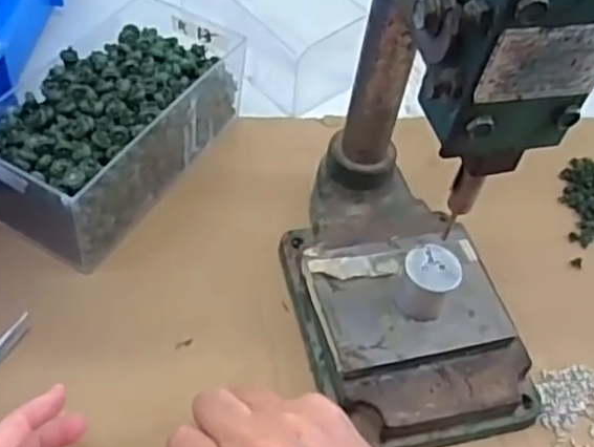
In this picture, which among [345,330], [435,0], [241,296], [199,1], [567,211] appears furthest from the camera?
[199,1]

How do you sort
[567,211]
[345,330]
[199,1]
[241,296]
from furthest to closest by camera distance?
[199,1] > [567,211] > [241,296] > [345,330]

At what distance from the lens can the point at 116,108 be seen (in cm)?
41.3

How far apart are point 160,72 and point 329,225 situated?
0.144 meters

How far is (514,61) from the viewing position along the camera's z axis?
9.74 inches

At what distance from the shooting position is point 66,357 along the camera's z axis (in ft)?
1.301

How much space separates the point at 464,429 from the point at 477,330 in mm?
52

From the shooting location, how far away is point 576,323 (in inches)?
17.34

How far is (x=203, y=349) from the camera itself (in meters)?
0.410

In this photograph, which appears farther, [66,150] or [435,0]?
[66,150]

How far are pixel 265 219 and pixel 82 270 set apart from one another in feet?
0.386

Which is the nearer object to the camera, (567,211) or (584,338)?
(584,338)

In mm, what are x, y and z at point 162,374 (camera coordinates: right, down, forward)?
(-74, 83, 399)

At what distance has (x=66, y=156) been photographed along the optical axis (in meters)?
0.396

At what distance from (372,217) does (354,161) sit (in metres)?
0.037

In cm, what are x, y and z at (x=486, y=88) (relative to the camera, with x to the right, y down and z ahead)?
(6.8, -4.8, 25.6)

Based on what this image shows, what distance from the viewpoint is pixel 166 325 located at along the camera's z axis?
0.418 meters

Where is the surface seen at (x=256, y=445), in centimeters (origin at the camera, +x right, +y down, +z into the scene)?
(-1.8, 9.6, 31.6)

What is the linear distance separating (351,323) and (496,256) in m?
0.138

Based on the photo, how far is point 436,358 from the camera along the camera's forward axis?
38.8 cm

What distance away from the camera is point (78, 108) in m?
0.415

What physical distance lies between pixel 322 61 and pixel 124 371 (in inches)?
10.77

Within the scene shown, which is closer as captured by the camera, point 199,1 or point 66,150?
point 66,150
